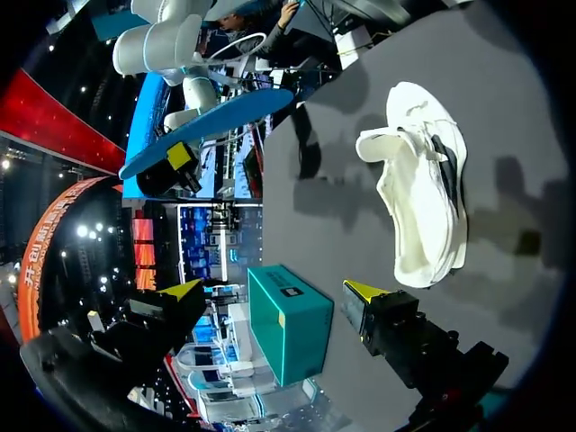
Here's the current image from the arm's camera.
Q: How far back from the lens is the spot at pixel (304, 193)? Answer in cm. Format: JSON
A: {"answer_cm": 60.0}
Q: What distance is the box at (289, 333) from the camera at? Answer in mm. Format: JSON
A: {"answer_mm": 396}
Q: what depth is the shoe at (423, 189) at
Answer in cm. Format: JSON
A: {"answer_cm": 21.0}
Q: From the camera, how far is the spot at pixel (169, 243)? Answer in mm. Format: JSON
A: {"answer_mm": 5338}
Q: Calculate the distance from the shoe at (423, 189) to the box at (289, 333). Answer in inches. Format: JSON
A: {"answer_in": 16.2}
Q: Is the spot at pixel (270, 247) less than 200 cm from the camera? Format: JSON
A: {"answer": true}
